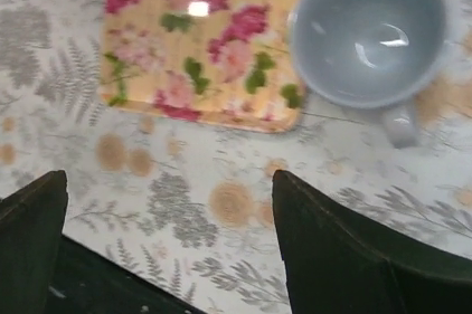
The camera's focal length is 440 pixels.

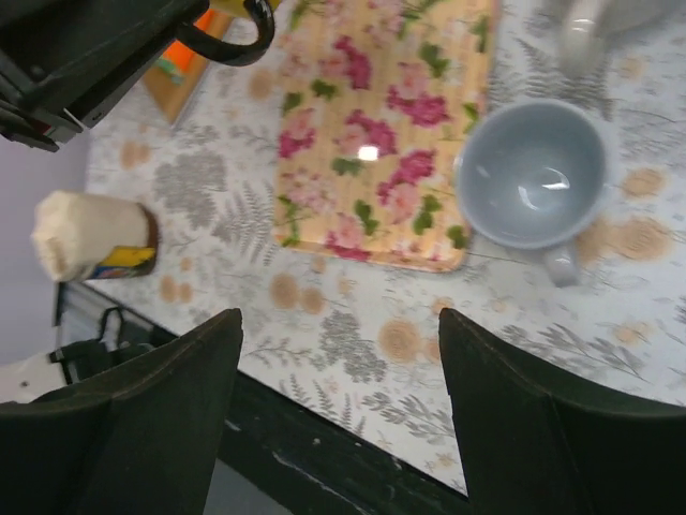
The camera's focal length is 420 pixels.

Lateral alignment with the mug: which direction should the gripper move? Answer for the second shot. right
